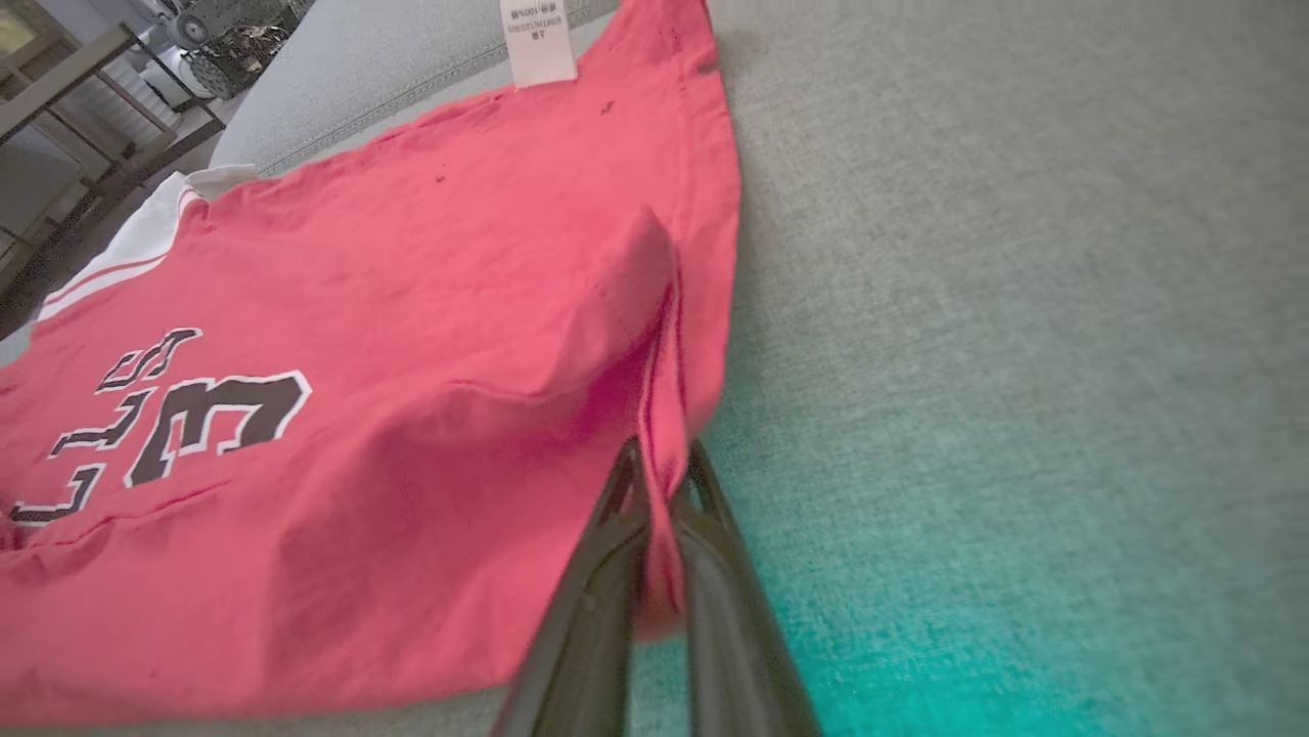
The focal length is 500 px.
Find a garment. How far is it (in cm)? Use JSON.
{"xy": [339, 479], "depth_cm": 9.9}
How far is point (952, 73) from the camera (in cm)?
14.4
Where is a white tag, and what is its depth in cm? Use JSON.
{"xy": [543, 62], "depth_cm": 20.0}
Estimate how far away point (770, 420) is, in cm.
10.8
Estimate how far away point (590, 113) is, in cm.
18.3
